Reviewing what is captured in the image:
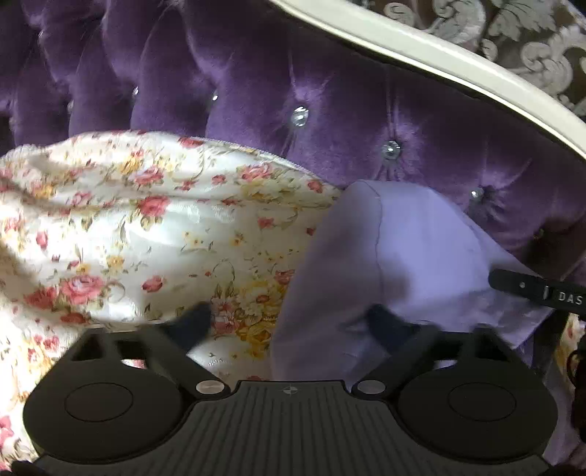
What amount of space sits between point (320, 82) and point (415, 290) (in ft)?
0.607

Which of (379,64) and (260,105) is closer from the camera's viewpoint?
(379,64)

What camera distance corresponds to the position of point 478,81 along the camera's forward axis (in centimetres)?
16.6

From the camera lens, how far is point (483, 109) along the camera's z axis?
0.169 m

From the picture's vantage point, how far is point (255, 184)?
200mm

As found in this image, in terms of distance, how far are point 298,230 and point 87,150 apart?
218 millimetres

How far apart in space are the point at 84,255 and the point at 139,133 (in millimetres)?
139

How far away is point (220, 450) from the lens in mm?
40

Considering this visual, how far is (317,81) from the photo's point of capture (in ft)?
0.678

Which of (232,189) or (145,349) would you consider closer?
(145,349)

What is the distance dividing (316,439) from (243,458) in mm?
15

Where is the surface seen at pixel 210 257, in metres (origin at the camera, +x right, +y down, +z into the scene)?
(-0.045, 0.008, 0.151)

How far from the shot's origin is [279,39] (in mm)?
193

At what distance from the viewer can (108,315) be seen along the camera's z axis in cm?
11.2

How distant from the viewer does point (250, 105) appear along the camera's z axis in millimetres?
228

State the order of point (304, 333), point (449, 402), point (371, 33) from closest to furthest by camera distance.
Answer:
point (449, 402), point (304, 333), point (371, 33)

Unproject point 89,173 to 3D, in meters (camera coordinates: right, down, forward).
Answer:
(-0.168, -0.059, 0.179)

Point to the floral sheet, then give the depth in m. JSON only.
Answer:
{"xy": [146, 227], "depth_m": 0.152}
